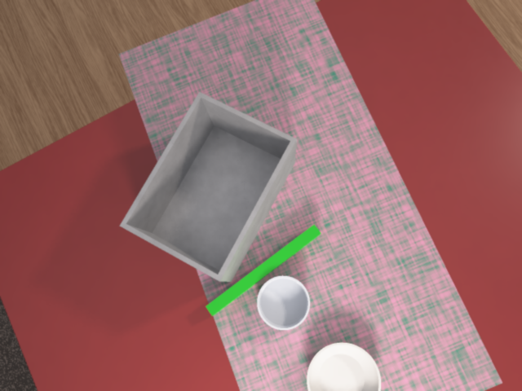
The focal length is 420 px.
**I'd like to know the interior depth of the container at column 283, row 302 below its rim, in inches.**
0.9

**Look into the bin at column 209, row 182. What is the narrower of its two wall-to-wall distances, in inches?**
5.1

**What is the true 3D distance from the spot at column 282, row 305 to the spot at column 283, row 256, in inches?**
2.7

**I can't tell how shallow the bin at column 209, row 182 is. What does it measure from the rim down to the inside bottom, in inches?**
4.0

